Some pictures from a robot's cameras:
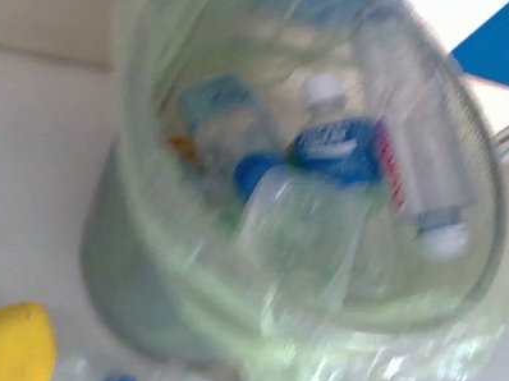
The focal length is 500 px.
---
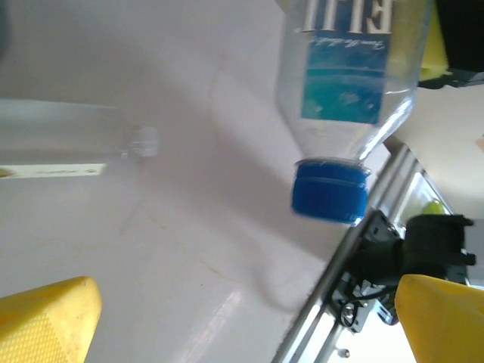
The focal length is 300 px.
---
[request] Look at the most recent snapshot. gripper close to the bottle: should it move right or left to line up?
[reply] right
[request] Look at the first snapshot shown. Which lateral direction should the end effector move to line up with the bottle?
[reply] right
